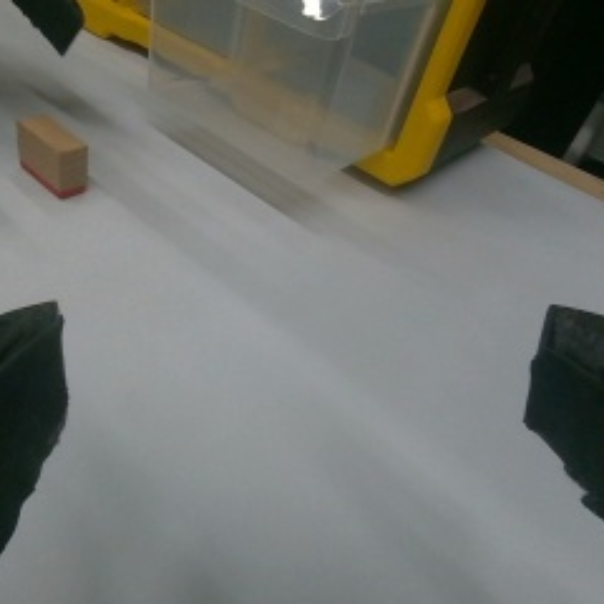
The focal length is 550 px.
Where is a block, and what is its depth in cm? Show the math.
Position in the image: (54, 154)
Edges: (18, 126), (86, 182)
Apparent size = sqrt((86 - 18)^2 + (182 - 126)^2) = 88 px
Actual size ≈ 3.9 cm
Distance = focal length * actual size / apparent size = 550 * 3.9 / 88 = 24.4 cm
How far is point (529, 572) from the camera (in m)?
0.155
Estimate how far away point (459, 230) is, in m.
0.294
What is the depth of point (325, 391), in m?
0.192
